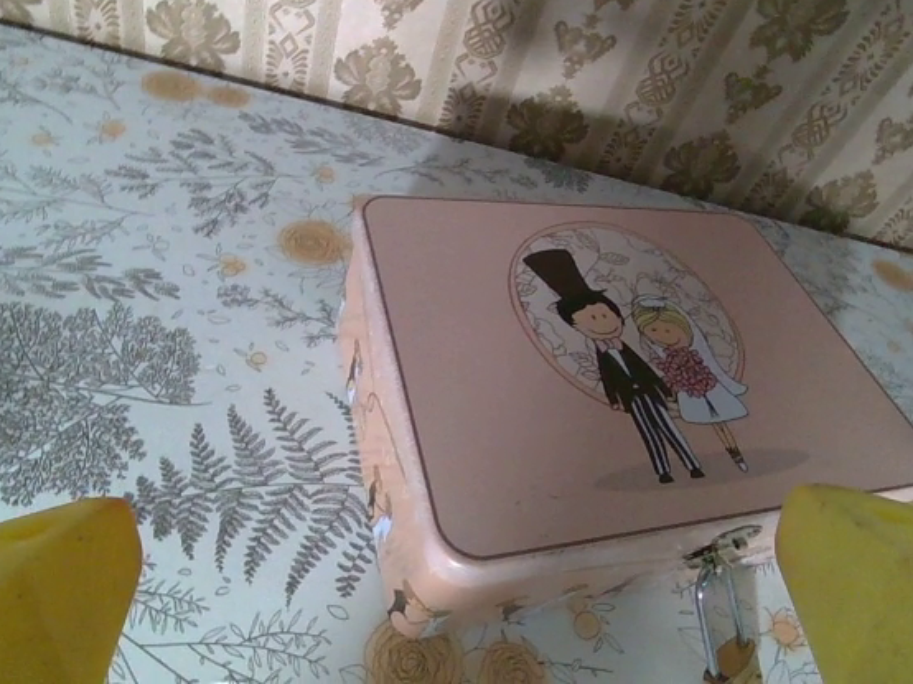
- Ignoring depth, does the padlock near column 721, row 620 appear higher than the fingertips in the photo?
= no
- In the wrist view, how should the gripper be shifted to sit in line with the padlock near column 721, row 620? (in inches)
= right: 4.9 / down: 7.6
